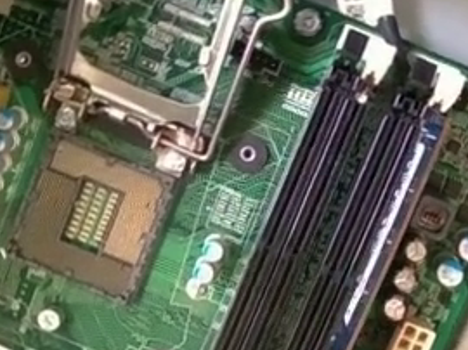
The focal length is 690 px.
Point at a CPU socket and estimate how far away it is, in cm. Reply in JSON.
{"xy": [94, 217], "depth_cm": 21.4}
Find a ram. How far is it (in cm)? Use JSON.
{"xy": [390, 229], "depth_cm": 18.4}
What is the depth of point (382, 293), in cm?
20.9
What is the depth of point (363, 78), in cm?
19.4
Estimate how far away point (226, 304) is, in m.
0.22
